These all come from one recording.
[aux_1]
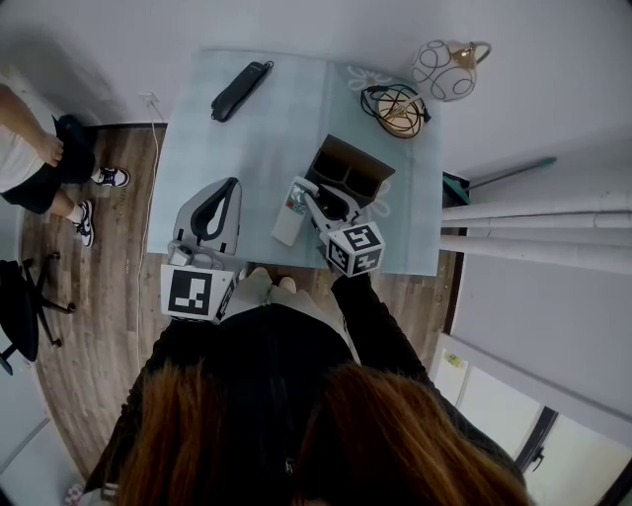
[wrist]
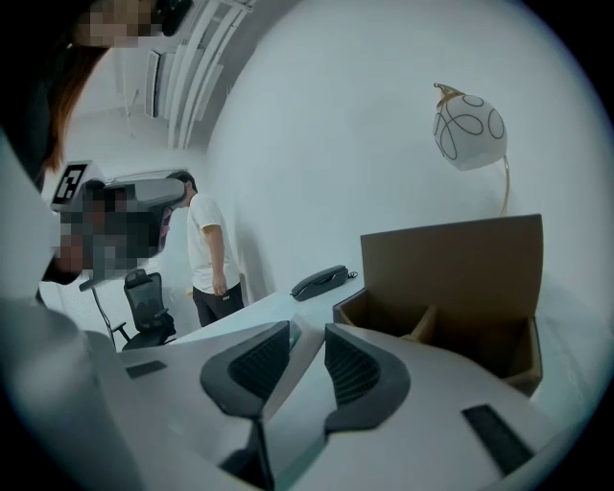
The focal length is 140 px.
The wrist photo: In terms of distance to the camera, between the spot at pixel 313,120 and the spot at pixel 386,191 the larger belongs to the spot at pixel 313,120.
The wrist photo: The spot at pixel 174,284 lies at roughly 137.5 centimeters from the camera.
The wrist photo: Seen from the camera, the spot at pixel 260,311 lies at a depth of 39.0 centimeters.
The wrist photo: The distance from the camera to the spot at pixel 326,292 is 41.1 centimeters.
